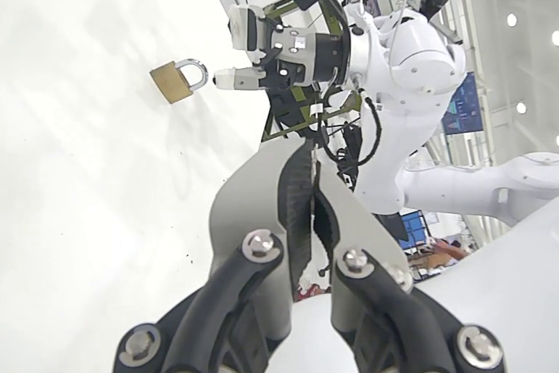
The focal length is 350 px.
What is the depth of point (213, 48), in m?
0.607
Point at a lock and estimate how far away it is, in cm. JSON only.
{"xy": [167, 77], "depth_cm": 41.0}
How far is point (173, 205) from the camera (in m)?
0.377
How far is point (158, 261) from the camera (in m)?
0.327
